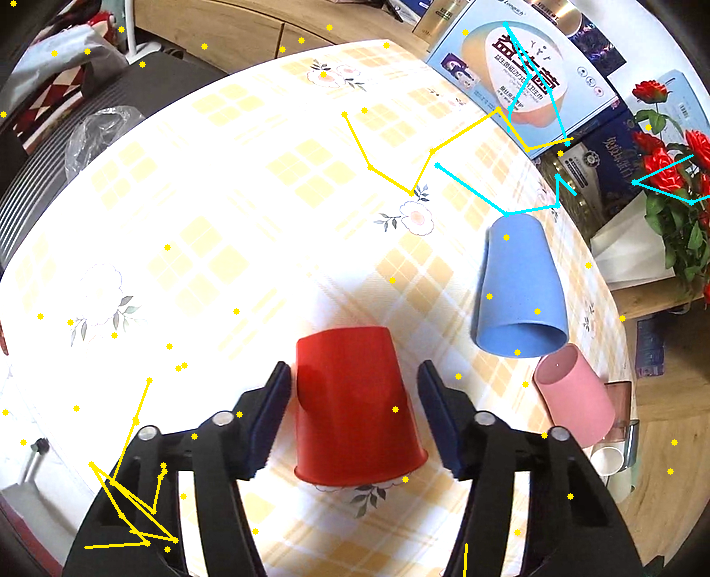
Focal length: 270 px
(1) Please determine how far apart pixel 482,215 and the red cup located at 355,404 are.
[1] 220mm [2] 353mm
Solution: 1
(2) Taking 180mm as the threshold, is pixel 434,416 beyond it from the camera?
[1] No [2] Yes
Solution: 1
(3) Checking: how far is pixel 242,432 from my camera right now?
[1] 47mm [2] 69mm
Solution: 2
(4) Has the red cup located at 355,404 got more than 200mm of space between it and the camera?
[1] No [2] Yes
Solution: 1
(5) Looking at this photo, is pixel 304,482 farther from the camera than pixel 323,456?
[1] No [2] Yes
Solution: 2
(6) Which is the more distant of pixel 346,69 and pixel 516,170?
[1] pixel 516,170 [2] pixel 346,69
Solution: 1
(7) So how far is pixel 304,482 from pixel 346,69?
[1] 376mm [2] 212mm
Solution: 1
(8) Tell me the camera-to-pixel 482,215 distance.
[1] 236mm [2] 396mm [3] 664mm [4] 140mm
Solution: 1
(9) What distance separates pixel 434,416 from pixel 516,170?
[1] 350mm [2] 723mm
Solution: 1
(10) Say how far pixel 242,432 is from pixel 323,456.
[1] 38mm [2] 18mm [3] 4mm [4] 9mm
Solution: 1
